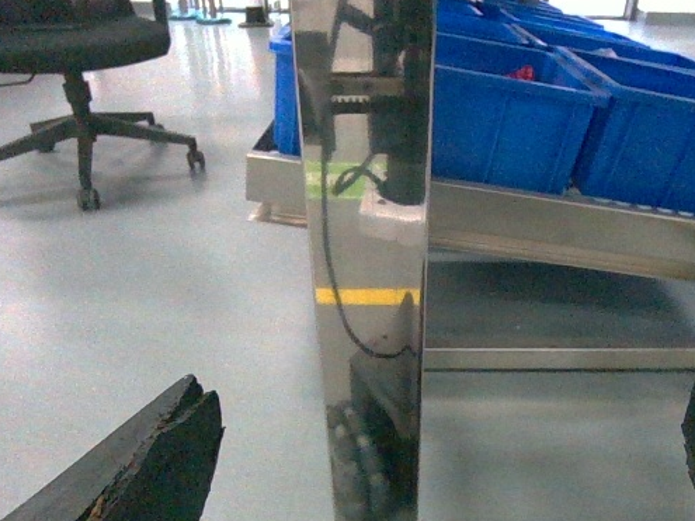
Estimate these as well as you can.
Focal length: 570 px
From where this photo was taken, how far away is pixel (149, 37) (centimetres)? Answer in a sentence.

Looking through the camera, pixel (149, 37) is about 151.9 centimetres away.

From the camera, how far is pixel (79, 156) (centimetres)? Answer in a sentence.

Pixel (79, 156) is at a depth of 163.5 centimetres.

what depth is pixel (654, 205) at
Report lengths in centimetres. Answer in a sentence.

Pixel (654, 205) has a depth from the camera of 85.8 centimetres.

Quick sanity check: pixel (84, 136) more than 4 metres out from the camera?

Nope.

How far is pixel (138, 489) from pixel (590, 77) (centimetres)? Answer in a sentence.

A string stretched from pixel (138, 489) to pixel (590, 77) would measure 91.7 centimetres.

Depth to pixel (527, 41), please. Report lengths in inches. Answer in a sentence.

The depth of pixel (527, 41) is 47.9 inches.

